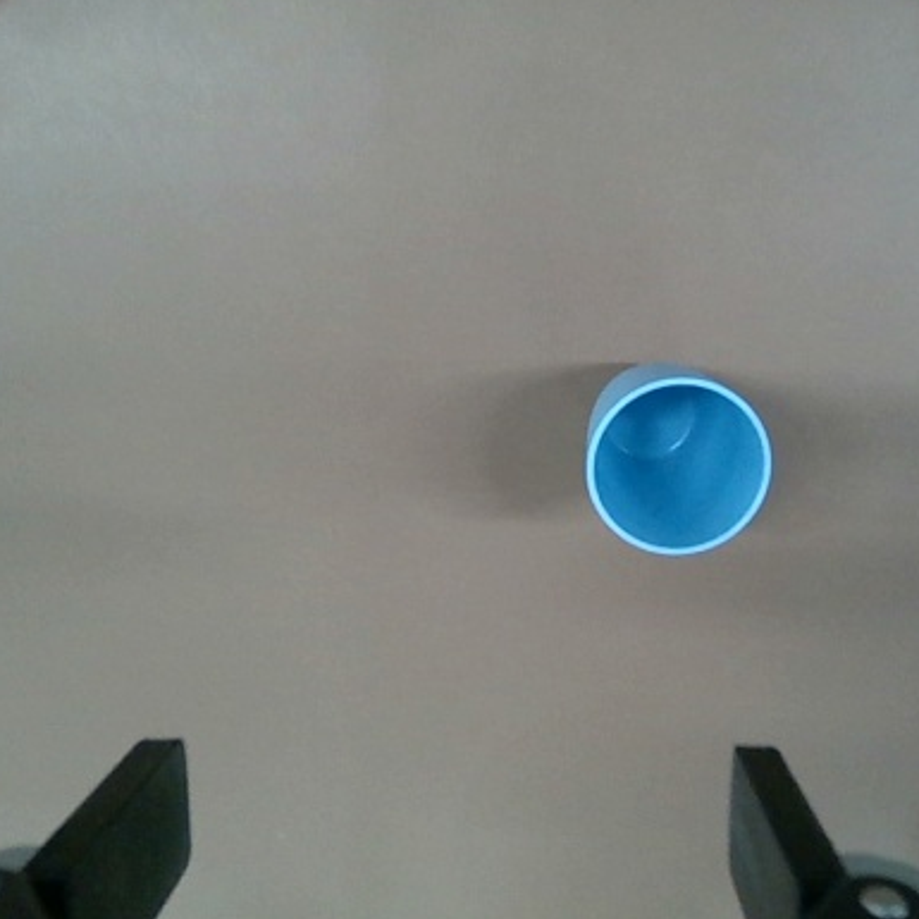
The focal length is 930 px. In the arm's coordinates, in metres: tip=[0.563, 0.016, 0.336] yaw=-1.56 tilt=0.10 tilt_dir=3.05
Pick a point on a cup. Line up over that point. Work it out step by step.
Cup: pixel (679, 449)
Spot straight below the gripper: (507, 407)
Offset right in the image ≈ 0.090 m
Offset up in the image ≈ -0.021 m
Image right, in the arm's axes = (cos(yaw), sin(yaw)) = (cos(-1.56), sin(-1.56)) = (0.011, -1.000)
Image up, in the arm's axes = (-sin(yaw), cos(yaw)) = (1.000, 0.011)
Move = offset right × image right + offset up × image up = 0.090 × (0.011, -1.000) + (-0.021) × (1.000, 0.011) = (-0.020, -0.090) m
New position = tip + move = (0.563, 0.016) + (-0.020, -0.090) = (0.543, -0.074) m
Distance to move = √((-0.020)² + (-0.090)²) = 0.092 m
Already lined up (within 0.02 m)? 0.092 ≥ 0.02, so no
